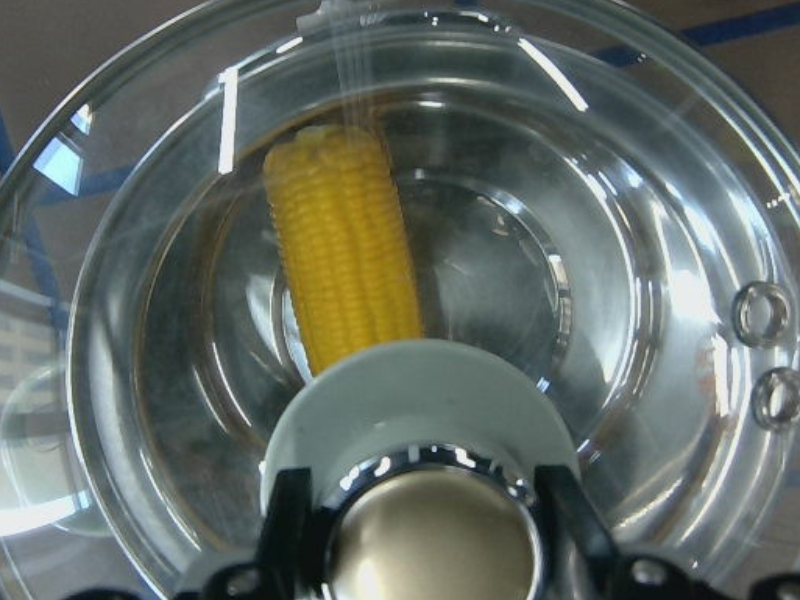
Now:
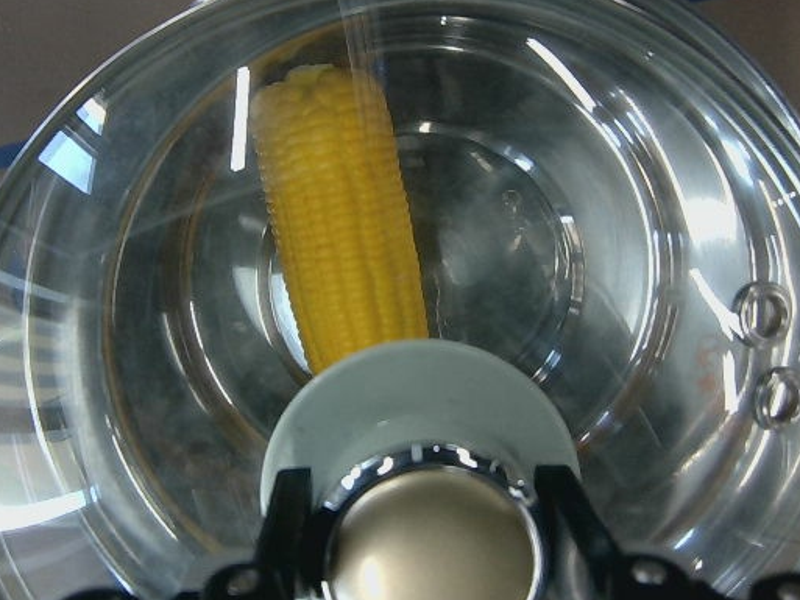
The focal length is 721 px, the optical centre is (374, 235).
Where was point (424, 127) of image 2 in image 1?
[421, 174]
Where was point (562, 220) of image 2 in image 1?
[549, 259]
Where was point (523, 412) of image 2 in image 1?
moved
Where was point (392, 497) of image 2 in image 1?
moved
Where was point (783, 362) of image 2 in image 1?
moved
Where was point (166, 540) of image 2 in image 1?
[188, 551]
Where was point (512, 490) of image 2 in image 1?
moved
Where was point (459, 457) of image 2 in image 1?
moved
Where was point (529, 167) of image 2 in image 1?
[518, 211]
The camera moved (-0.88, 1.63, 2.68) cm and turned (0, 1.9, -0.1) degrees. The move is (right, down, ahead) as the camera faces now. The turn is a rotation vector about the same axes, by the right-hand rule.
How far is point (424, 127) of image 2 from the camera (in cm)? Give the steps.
In image 1: (421, 174)
Lens distortion: small
With the camera's turn undone = (421, 174) rotated by (0, -1.9, 0.1) degrees = (397, 174)
Shift in y = 174 − 127 = 47 px
Pixels from centre = 174 − 235 = -61 px
Depth = (focal length × move down − pixels from centre × move ahead) ÷ shift = (721 × 1.63 − (-61) × 2.68) ÷ 47 = (1175.23 − (-163.48)) ÷ 47 = 1338.71 ÷ 47 = 28.5 cm
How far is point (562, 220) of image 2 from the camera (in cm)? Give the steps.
In image 1: (549, 259)
Lens distortion: small
With the camera's turn undone = (549, 259) rotated by (0, -1.9, 0.1) degrees = (524, 259)
Shift in y = 259 − 220 = 39 px
Pixels from centre = 259 − 235 = 24 px
Depth = (focal length × move down − pixels from centre × move ahead) ÷ shift = (721 × 1.63 − 24 × 2.68) ÷ 39 = (1175.23 − 64.32) ÷ 39 = 1110.91 ÷ 39 = 28.5 cm
